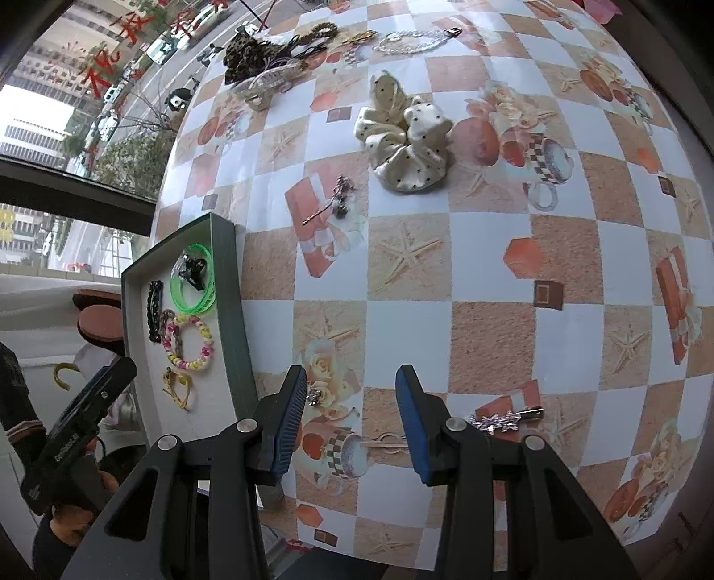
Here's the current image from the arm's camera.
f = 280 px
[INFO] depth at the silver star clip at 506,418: 162mm
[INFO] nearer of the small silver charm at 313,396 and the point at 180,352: the small silver charm at 313,396
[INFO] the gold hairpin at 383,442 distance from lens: 197mm
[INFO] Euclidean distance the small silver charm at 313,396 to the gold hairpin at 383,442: 69mm
